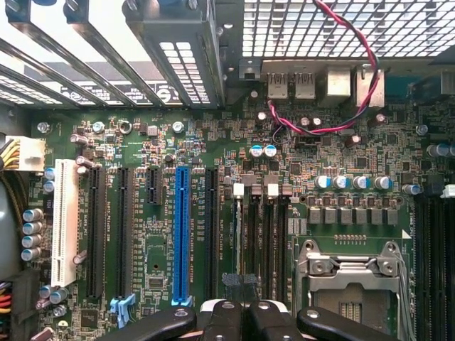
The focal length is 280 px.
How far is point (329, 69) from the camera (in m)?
0.169
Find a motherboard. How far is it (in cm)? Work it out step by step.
Position in the image: (193, 206)
Endpoints: (44, 219), (414, 218)
Size in the image = sqrt((414 - 44)^2 + (219 - 218)^2) = 370 px
Actual size: about 26.2 cm
Distance from the camera = focal length * actual size / size in the image = 280 * 26.2 / 370 = 19.8 cm
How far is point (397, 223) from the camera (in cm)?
18.7
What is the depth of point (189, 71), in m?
0.133
